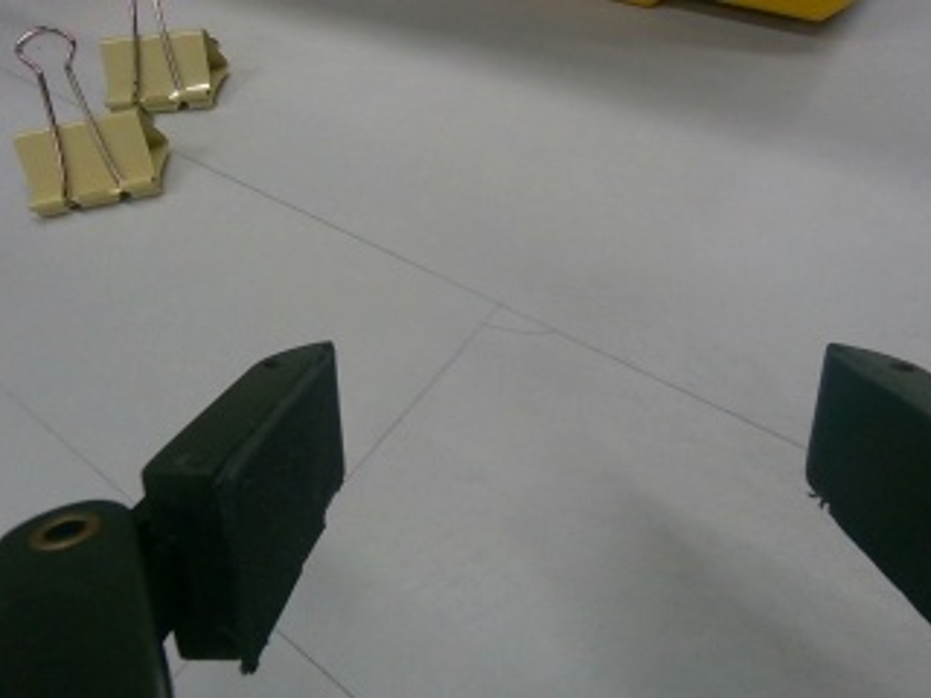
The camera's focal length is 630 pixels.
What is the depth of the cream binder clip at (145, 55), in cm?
23.4
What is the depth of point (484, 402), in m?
0.16
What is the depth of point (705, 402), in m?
0.15
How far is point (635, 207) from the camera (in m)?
0.19
